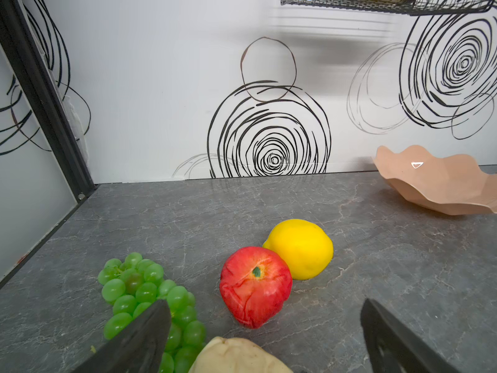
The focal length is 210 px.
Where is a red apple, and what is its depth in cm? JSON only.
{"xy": [257, 281], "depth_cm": 18.6}
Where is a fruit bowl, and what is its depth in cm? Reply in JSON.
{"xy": [447, 184], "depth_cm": 46.6}
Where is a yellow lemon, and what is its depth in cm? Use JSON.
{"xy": [298, 240], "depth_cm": 24.4}
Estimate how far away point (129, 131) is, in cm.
45.5
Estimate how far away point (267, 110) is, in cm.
48.6
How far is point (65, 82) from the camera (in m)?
0.40
